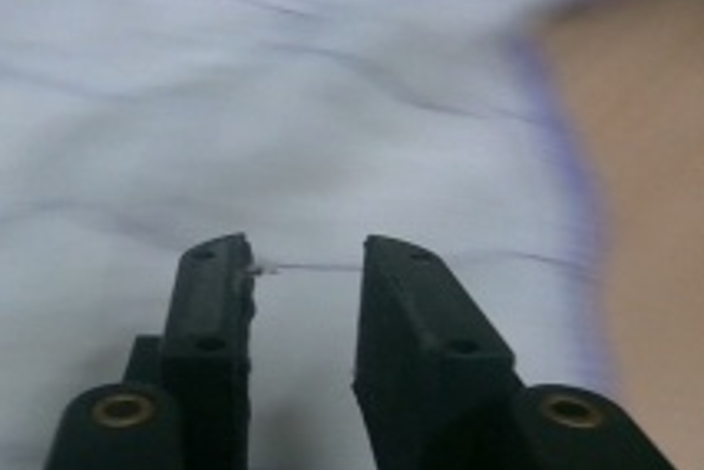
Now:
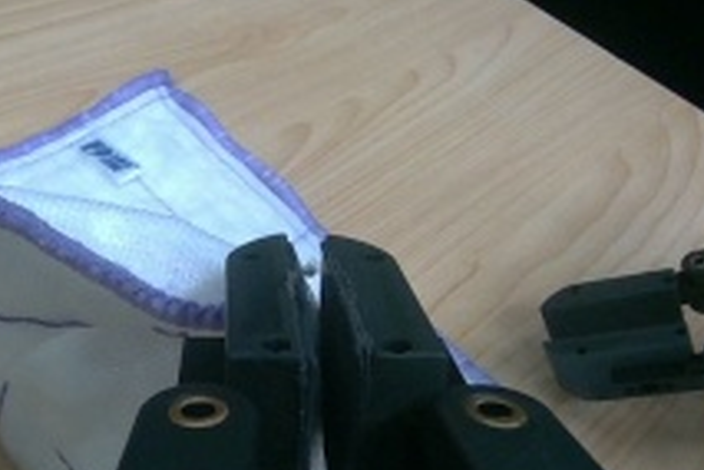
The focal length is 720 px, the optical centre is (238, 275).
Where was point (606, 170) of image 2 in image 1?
out of view
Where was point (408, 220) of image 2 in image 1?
out of view
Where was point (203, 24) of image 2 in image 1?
out of view
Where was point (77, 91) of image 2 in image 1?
out of view
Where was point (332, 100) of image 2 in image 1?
out of view
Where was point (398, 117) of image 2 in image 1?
out of view
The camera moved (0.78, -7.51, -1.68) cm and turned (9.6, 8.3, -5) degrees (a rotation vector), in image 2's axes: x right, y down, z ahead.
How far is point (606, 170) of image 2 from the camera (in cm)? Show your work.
Same point in image 1: out of view, so can't triangulate
Depth ≈ 34.0 cm
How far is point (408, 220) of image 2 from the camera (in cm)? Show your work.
Same point in image 1: out of view, so can't triangulate
Depth ≈ 28.8 cm
